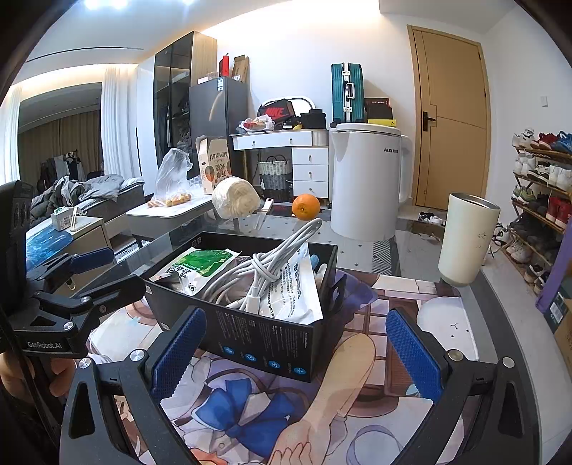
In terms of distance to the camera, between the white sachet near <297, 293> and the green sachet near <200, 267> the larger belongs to the green sachet.
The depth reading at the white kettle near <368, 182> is 37.1 centimeters.
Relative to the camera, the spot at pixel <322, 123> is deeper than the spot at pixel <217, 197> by 125.6 centimeters.
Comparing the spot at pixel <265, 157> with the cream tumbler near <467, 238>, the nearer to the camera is the cream tumbler near <467, 238>.
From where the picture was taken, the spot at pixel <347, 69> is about 140.3 centimeters away.
